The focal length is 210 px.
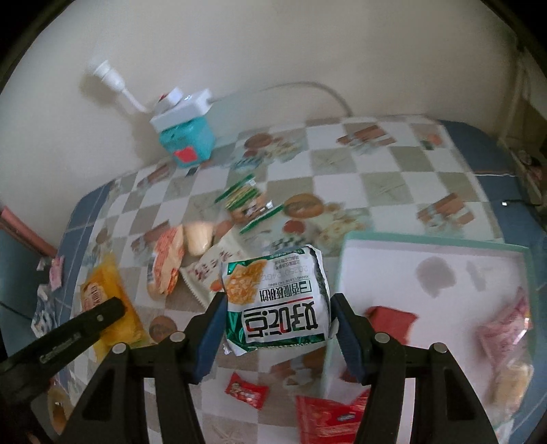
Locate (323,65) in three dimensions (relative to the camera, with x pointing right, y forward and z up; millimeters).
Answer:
(78, 257, 298)

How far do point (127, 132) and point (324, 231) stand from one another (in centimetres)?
47.1

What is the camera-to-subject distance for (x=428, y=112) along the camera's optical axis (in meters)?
0.299

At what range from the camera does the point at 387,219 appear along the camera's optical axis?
22.9 cm

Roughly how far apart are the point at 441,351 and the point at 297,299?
74 mm

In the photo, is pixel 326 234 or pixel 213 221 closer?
pixel 326 234

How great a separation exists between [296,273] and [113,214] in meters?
0.469

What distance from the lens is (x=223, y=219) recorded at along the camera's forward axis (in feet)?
0.926

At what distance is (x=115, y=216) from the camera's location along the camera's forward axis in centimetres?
36.3

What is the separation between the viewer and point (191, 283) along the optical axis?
22.9 centimetres

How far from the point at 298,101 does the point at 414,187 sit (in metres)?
0.252

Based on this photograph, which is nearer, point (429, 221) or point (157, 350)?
point (157, 350)

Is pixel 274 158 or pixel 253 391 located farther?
pixel 274 158

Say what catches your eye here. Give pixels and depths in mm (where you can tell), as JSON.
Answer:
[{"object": "jelly cup", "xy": [198, 237], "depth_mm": 241}, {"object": "red packet", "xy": [393, 317], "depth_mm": 155}, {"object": "green-rimmed white box", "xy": [345, 266]}, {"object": "green-striped biscuit bag", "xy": [250, 205], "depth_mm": 255}, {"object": "green-and-white cracker packet", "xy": [277, 307], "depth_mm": 103}, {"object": "orange packet", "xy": [163, 263], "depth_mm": 224}]

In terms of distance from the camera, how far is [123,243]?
31.5cm

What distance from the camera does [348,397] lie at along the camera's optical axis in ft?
0.492

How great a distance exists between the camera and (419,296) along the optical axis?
17.8cm

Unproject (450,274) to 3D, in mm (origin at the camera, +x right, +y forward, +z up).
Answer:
(196, 177, -38)
